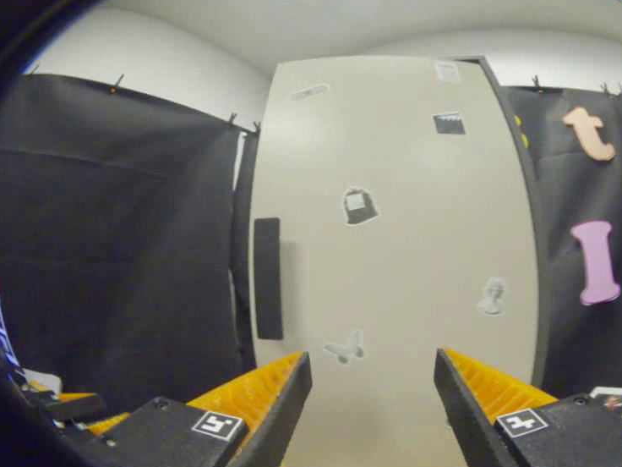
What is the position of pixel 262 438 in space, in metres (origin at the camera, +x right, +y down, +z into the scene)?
(-0.023, 0.081, 0.069)

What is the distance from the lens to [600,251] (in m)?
0.426

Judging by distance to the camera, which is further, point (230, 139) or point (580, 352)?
point (230, 139)

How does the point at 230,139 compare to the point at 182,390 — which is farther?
the point at 230,139

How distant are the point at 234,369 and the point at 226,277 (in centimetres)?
43.3

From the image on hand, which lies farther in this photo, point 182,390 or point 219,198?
point 219,198

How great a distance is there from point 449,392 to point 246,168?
46.66 inches

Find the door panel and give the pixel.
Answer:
[397, 277]

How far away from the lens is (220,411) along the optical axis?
84 millimetres

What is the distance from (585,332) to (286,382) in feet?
2.771

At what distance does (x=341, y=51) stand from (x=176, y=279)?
2.007 m

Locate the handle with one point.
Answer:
[268, 278]

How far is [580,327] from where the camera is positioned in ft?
1.381

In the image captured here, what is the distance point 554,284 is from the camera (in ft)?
1.673

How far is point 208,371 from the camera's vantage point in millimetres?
860

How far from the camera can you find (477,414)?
0.209ft

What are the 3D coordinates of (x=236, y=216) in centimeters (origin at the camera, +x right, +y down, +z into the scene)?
(-32.4, -8.6, 113.1)

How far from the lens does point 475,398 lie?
7.6 centimetres

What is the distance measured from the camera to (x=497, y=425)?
5.1 cm
